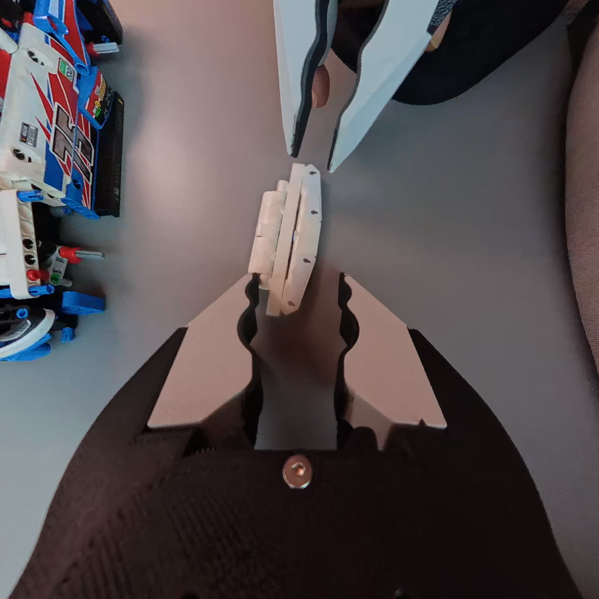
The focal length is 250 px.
The depth of point (27, 581) is 1.6 inches.
The distance from point (256, 62) to point (27, 581) is 10.8 inches.
Of point (564, 79) and point (284, 472), the one sitting further away is point (564, 79).
